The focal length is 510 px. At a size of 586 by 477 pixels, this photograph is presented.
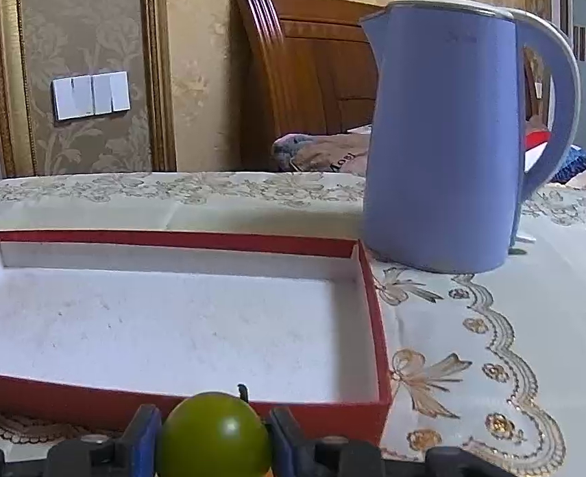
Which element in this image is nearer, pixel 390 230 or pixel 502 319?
pixel 502 319

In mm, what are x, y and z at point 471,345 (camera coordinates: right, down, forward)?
(122, 69, 326)

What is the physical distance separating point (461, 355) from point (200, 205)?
36.2cm

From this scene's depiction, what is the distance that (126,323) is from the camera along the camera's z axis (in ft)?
1.105

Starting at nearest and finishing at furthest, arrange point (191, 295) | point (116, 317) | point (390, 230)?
point (116, 317), point (191, 295), point (390, 230)

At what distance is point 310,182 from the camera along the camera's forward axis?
68.5 centimetres

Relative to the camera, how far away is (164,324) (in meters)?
0.336

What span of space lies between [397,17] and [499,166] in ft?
0.505

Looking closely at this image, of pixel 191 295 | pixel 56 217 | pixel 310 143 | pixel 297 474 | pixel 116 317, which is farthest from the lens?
pixel 310 143

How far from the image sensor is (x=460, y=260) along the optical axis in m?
0.437

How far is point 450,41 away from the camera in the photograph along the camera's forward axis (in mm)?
391

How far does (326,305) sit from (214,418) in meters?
0.251

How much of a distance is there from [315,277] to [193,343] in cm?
12.2

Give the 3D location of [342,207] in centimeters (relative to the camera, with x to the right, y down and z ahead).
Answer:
(5.7, -3.6, 58.8)

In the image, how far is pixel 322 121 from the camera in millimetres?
1405

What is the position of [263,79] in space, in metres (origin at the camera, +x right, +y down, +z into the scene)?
(-0.067, -0.410, 1.275)

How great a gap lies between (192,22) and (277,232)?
91.5cm

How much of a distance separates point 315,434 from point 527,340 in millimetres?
196

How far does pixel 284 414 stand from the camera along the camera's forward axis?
0.422 feet

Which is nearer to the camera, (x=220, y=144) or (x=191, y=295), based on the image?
(x=191, y=295)

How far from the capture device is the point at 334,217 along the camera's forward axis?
555mm

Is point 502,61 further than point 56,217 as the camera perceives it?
No

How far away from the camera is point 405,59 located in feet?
1.366
